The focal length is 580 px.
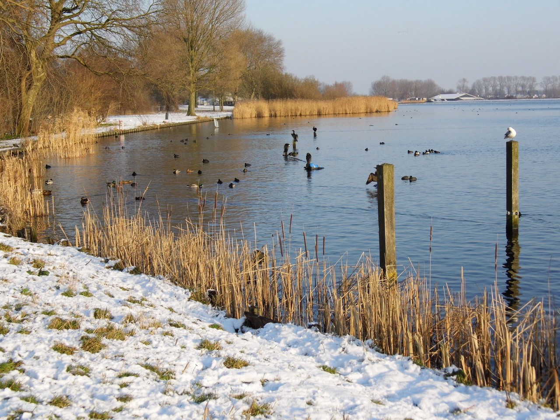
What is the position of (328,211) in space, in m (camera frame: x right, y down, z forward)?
(1.17, 0.03, 14.20)

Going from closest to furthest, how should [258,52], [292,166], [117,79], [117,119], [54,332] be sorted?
[54,332] < [292,166] < [117,79] < [117,119] < [258,52]

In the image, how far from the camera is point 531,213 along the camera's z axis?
1310cm

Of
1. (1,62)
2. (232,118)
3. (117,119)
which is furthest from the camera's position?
(232,118)

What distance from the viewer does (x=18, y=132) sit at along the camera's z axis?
2873 centimetres

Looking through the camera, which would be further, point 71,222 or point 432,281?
point 71,222

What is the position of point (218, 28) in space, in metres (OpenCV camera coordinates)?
(-5.92, -17.48, 56.38)

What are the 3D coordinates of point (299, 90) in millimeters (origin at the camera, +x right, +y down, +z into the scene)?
(2312, -14484, 71062)

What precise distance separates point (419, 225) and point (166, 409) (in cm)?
934

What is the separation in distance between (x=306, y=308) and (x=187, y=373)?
9.23 feet

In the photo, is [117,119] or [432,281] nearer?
[432,281]

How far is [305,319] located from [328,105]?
2388 inches

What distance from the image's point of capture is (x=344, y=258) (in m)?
10.0

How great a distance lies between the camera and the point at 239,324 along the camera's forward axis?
6.22m

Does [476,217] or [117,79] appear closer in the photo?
[476,217]

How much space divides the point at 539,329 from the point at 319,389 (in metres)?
2.18

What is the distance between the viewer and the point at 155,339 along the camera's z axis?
5109mm

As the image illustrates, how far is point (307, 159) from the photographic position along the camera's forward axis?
73.9 ft

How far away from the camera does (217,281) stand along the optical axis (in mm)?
7230

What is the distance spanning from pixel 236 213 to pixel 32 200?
4.70 meters

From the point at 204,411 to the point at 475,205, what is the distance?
1178cm

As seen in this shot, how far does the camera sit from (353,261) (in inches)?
382

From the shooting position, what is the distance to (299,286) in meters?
6.77
